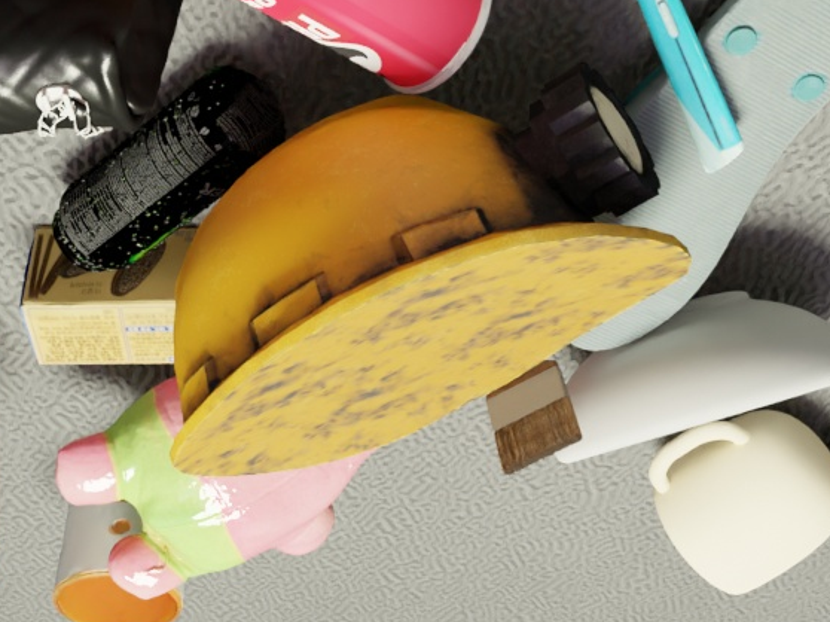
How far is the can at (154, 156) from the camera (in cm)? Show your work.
Edges: (65, 256), (269, 87)
Actual size ≈ 13.4 cm
Size in pixels = √((269 - 65)² + (256 - 87)²) = 265 px
Focal length ≈ 1360 px
Depth = focal length · actual size / size in pixels = 1360 · 13.4 / 265 = 68.8 cm
